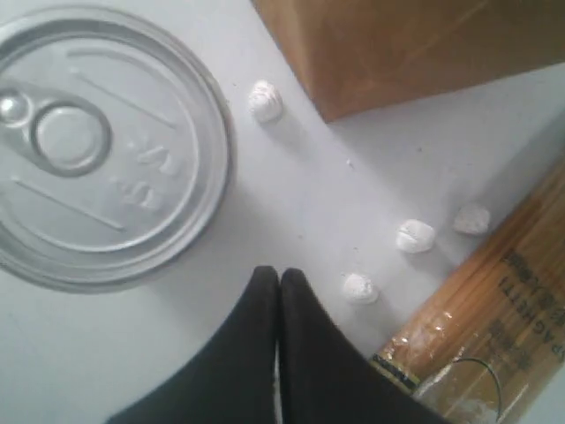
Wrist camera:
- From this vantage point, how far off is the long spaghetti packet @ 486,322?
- The camera is 23.5 centimetres from the long spaghetti packet @ 486,322.
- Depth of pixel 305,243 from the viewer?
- It's about 24.6 centimetres away.
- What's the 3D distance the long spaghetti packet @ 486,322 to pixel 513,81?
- Best guess: 15.5 centimetres.
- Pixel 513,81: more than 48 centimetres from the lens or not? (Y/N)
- N
